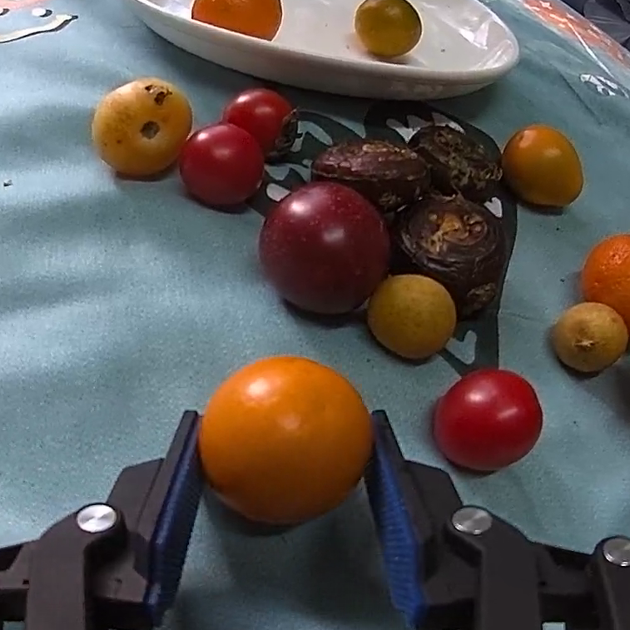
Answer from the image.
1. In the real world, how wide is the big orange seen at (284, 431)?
1.4 in
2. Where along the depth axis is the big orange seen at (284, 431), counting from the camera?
3.7 in
